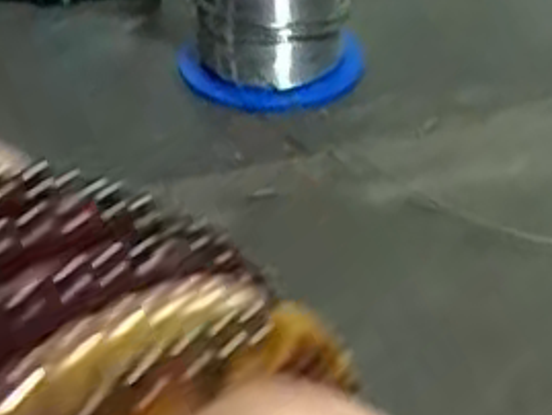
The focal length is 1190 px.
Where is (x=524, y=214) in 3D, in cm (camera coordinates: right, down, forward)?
(7.4, 0.2, 35.2)

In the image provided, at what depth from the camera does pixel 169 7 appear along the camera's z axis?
479mm

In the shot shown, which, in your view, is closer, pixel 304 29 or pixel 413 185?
pixel 413 185

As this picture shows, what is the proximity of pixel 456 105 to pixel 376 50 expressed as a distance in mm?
45

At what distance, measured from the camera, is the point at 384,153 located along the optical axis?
380mm

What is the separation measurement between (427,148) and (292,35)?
64 mm

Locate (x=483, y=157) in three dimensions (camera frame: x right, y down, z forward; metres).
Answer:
(0.066, -0.016, 0.378)

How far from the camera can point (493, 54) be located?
0.44 m

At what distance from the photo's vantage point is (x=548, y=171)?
1.220ft

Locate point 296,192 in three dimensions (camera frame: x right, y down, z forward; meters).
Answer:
(0.006, -0.005, 0.361)

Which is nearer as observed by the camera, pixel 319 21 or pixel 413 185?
pixel 413 185

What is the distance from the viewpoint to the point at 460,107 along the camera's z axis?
0.41m

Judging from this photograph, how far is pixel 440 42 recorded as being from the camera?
445mm

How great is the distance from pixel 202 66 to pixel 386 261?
0.12 metres

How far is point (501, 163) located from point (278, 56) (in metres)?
0.09

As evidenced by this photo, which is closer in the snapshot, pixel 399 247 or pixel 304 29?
pixel 399 247

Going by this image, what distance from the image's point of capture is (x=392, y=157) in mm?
378

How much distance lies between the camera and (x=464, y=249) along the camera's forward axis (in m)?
0.34

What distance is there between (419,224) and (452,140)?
47 millimetres

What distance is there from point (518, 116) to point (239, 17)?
10.1cm

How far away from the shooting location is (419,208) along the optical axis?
1.162 feet
